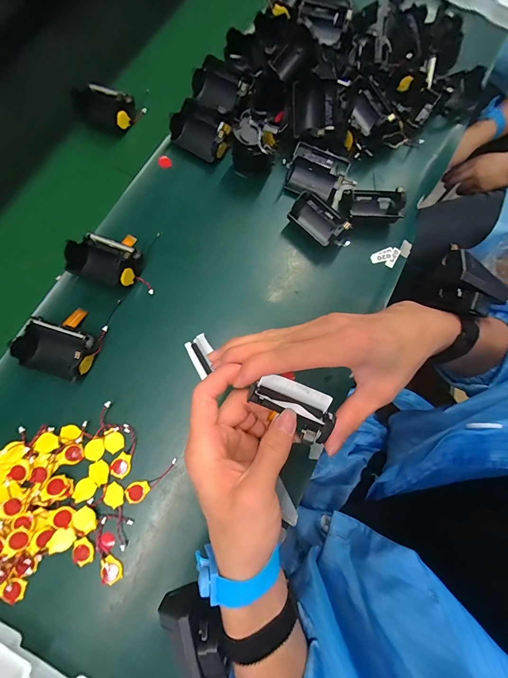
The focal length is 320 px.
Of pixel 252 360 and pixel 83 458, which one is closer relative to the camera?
pixel 252 360

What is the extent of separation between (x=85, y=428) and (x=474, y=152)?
0.852m

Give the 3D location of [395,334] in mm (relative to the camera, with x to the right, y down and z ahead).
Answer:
(105, -4, 238)

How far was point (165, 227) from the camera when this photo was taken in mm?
406

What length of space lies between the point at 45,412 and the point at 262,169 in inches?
15.67

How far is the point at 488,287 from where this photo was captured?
27.3 centimetres

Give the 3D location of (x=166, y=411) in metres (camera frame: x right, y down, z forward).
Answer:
(-0.097, 0.080, 0.354)

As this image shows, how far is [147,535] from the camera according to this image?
0.327 m

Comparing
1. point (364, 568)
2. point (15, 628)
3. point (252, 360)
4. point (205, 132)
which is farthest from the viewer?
point (205, 132)

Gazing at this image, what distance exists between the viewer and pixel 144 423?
34.8 cm

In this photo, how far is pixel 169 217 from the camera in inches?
16.11

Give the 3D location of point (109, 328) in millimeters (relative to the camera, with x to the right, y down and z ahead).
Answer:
(-164, -12, 365)

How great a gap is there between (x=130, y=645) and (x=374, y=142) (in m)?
0.637

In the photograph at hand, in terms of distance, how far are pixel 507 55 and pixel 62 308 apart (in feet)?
3.158

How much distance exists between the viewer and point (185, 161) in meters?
0.430

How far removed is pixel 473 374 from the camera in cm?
34.0

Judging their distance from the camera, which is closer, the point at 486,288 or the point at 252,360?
the point at 252,360

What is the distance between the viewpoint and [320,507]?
421 mm

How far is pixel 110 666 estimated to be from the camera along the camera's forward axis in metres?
0.299

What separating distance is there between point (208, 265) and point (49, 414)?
9.62 inches

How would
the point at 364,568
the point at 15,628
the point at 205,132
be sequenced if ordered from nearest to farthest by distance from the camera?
the point at 364,568 → the point at 15,628 → the point at 205,132

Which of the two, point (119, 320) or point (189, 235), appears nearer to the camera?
point (119, 320)

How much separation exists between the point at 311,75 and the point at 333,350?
36.9 centimetres
